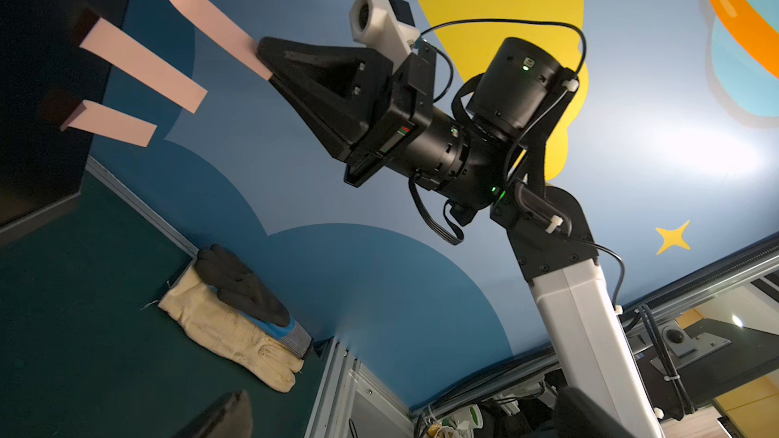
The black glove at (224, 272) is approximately 0.07 m in width.
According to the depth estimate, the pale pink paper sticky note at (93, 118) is 0.20 m from the camera.
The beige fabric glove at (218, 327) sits 0.48 m from the camera.
